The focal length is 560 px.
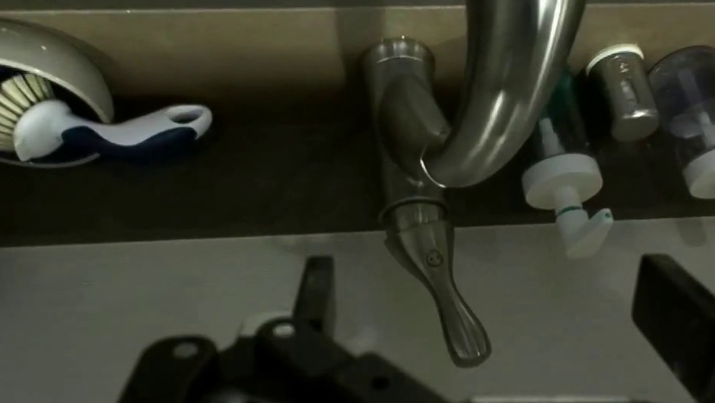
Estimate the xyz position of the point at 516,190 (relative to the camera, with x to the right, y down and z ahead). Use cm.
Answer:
(14.0, -0.9, 48.8)

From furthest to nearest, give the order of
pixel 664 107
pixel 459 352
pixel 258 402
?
1. pixel 664 107
2. pixel 459 352
3. pixel 258 402

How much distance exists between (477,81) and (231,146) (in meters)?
0.32

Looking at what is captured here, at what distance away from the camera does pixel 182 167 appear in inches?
19.44

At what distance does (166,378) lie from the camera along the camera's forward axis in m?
0.10

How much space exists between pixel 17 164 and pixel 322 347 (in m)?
0.46

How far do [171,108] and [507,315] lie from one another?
0.33 metres

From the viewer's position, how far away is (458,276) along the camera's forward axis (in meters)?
0.49

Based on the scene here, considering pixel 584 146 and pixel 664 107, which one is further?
pixel 664 107

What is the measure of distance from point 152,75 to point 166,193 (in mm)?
99

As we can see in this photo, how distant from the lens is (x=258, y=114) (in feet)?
1.63

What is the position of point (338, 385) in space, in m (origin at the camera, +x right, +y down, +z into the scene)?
(-0.003, 0.030, 0.090)

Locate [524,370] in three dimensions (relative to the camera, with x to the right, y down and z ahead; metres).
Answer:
(0.143, 0.144, 0.465)

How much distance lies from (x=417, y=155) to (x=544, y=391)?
0.834 ft

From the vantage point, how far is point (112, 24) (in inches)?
15.98

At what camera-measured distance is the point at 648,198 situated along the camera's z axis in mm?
492

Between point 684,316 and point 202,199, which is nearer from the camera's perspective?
point 684,316

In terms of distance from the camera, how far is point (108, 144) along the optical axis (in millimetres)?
426

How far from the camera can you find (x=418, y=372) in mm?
462

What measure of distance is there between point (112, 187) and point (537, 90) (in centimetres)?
39.0

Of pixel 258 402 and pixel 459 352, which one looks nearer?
pixel 258 402

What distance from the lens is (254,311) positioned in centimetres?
46.9

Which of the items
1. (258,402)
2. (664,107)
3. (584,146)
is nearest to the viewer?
(258,402)
